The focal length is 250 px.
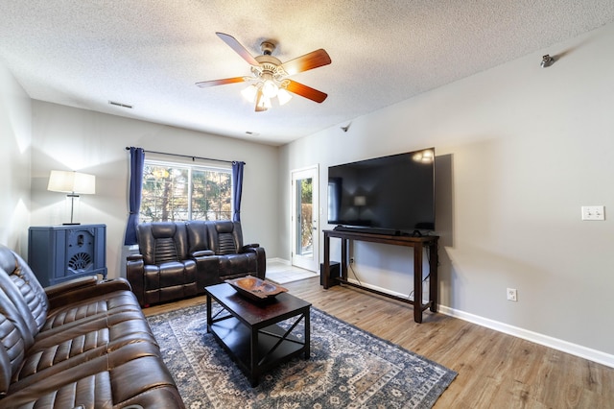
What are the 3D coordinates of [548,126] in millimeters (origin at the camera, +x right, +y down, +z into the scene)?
(2199, -713, 2260)

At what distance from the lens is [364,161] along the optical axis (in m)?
3.41

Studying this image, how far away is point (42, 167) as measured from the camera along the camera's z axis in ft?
11.2

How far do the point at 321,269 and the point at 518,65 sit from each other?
3.38 meters

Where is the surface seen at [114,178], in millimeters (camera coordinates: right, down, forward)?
(-3049, -418, 3930)

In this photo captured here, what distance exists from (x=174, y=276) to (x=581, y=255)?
4.21 metres

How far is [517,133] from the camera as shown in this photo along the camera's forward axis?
2.42m

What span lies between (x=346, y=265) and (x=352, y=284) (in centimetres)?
51

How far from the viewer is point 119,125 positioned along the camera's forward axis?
13.0ft

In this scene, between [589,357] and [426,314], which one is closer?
[589,357]

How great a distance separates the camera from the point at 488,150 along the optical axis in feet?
8.54

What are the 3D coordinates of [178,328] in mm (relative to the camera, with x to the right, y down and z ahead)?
(-1284, 1245, 2484)

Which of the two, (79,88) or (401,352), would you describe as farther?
(79,88)

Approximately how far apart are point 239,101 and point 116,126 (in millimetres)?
2180

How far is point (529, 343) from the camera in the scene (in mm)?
2260

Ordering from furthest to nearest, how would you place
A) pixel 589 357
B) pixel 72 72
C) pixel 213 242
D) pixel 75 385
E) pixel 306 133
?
pixel 306 133
pixel 213 242
pixel 72 72
pixel 589 357
pixel 75 385

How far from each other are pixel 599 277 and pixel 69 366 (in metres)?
3.63

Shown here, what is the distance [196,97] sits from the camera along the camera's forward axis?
3.25 m

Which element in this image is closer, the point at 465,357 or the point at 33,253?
the point at 465,357

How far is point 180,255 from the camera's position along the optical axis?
3752mm

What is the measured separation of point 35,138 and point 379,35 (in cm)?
449

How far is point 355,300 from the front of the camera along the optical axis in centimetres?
328

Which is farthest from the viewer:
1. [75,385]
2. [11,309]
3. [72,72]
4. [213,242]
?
[213,242]
